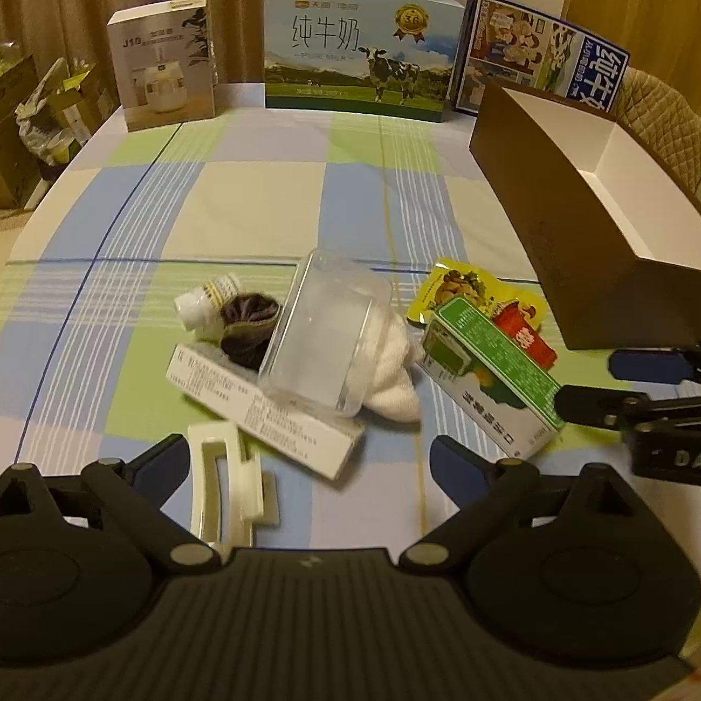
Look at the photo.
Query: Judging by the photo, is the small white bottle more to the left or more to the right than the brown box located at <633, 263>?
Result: left
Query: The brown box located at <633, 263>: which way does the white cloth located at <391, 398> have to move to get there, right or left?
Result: right
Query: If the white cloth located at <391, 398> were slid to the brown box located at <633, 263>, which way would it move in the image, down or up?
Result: up
